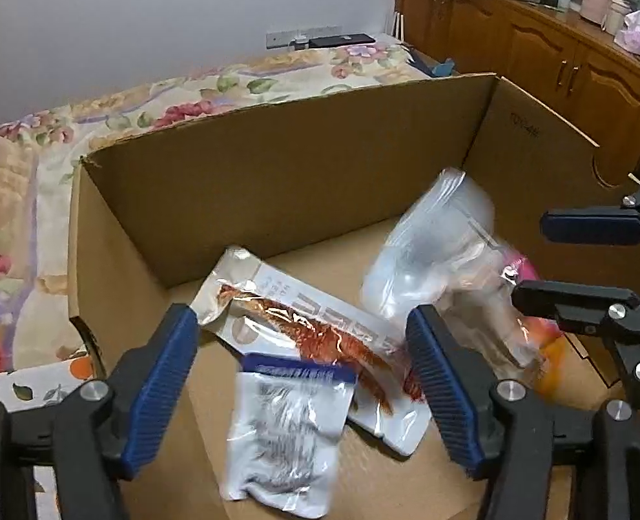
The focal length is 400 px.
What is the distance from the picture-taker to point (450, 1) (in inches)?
58.87

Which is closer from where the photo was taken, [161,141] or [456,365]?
[456,365]

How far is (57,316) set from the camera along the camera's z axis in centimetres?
50.6

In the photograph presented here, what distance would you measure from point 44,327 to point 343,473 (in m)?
0.50

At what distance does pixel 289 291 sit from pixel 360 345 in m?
0.06

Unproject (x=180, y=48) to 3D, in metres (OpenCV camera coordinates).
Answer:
(-0.668, -0.998, 1.614)

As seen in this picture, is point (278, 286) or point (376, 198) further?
point (376, 198)

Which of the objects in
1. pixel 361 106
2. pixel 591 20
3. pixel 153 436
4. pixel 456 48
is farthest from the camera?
pixel 456 48

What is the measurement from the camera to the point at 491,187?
30.2 cm

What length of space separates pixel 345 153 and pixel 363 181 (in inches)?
1.29

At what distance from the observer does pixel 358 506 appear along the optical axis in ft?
0.62

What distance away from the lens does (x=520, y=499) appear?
2.06 inches

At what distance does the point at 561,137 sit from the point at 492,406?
0.23 meters

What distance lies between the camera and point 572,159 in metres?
0.23

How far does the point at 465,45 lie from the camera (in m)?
1.55

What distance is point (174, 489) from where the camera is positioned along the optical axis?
137 millimetres

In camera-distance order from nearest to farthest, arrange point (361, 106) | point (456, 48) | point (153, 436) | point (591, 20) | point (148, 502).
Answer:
point (153, 436) → point (148, 502) → point (361, 106) → point (591, 20) → point (456, 48)

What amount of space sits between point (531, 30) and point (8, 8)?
220.3cm

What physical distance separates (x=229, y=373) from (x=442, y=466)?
0.14m

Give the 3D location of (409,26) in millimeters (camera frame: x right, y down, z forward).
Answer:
(505, -1249, 1843)

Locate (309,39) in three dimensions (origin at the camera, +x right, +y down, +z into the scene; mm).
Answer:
(-47, -1156, 1859)

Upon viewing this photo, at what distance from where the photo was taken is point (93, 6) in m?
1.26

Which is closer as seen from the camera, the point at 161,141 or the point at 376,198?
the point at 161,141
